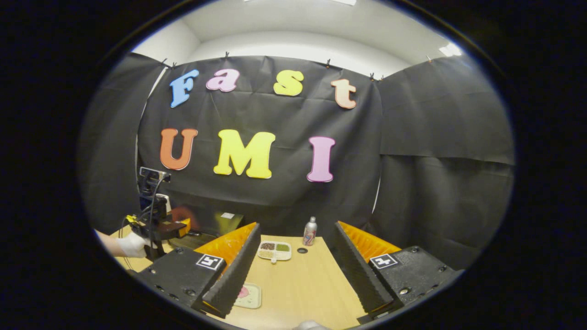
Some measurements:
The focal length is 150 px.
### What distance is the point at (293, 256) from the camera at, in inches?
I'd say 22.6 inches.

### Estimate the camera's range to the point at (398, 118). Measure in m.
I'd estimate 0.754 meters.

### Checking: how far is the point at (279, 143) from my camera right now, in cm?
About 85.4 centimeters from the camera.

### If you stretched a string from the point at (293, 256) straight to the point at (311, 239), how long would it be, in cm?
Estimated: 14.8 centimeters.

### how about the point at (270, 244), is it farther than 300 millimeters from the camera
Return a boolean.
true

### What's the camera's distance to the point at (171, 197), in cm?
The camera is 73.3 centimeters from the point at (171, 197).

